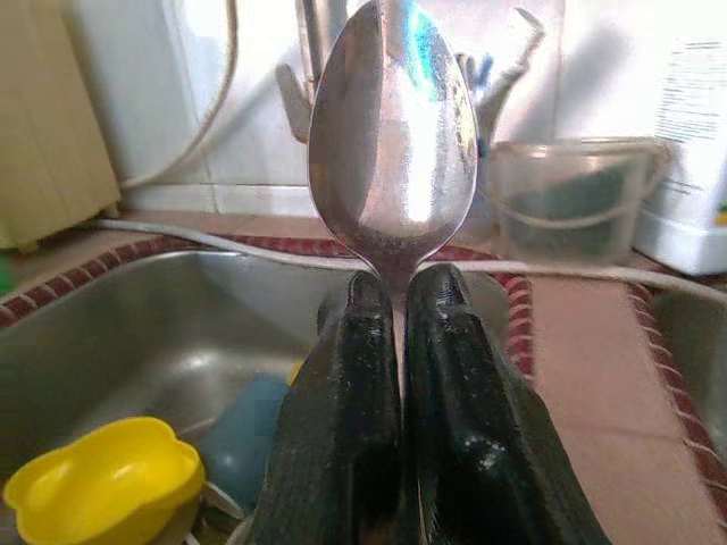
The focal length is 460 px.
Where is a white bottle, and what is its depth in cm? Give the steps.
Position in the image: (683, 220)
Edge pixels: (680, 39), (680, 270)
Size in pixels = 270 - 39 = 231 px
True size ≈ 16.1 cm
Depth = focal length × true size / size in pixels = 460 × 16.1 / 231 = 32.1 cm
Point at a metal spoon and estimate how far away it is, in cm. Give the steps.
Position in the image: (392, 147)
Edge pixels: (314, 200), (470, 200)
Size in pixels = 470 - 314 = 156 px
True size ≈ 3.9 cm
Depth = focal length × true size / size in pixels = 460 × 3.9 / 156 = 11.5 cm
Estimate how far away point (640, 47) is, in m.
0.368
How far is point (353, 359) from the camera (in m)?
0.066
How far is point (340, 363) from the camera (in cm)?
6.6
